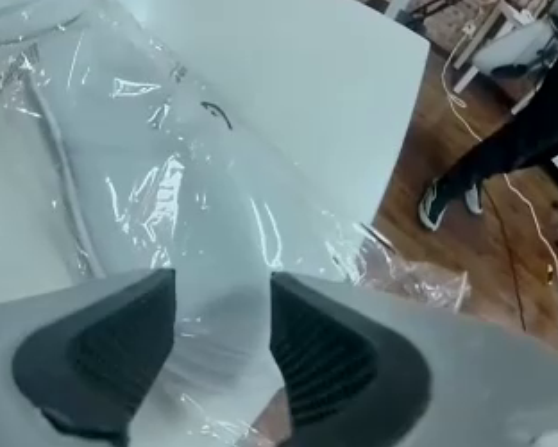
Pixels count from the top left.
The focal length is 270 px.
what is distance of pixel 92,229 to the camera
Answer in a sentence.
Seen from the camera, pixel 92,229 lies at a depth of 0.125 metres.
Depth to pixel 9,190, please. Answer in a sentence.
The range from the camera to pixel 9,190 is 0.111 metres.
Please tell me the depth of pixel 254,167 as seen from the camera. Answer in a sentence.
Along the camera's viewing axis, pixel 254,167 is 0.166 metres out.
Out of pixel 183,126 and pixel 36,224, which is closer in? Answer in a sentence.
Of pixel 183,126 and pixel 36,224, the camera is closer to pixel 36,224.
